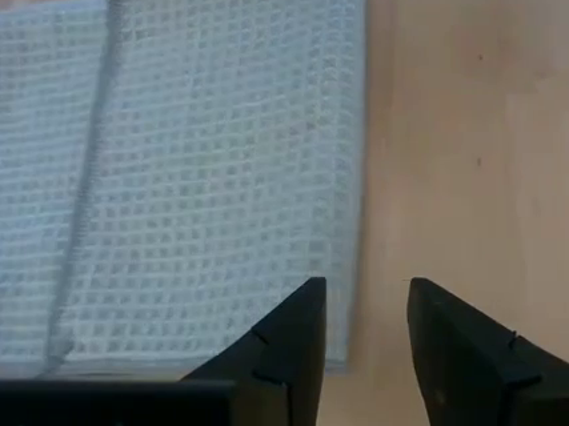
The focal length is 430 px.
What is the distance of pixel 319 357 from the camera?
0.09 metres

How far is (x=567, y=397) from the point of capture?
4.3cm

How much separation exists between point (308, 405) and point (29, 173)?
8.69 inches

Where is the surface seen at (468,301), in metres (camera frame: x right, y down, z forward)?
(0.068, 0.033, 0.153)

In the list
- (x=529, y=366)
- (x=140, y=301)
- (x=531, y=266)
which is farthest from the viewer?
(x=140, y=301)

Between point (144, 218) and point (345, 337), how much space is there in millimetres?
109

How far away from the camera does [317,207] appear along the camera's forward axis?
0.599 feet

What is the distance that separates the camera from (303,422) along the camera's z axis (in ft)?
0.23

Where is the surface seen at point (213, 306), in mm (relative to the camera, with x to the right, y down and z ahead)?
(-29, 40, 186)

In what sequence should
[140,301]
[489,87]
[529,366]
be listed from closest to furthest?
[529,366]
[489,87]
[140,301]

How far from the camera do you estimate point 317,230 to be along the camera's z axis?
0.590ft

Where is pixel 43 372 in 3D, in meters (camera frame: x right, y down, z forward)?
(-0.109, 0.072, 0.204)

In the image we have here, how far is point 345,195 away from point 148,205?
95 mm

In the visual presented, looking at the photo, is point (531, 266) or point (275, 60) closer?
point (531, 266)

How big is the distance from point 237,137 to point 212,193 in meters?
0.03

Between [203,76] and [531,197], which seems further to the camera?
[203,76]

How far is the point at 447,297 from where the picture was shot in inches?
3.46

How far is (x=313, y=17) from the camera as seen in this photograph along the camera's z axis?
21.0 centimetres

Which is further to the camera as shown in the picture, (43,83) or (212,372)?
(43,83)

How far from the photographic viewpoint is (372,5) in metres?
0.20

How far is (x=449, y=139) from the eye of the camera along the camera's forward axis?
17.2 centimetres

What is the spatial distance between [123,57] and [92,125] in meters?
0.04

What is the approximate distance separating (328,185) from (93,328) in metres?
0.12
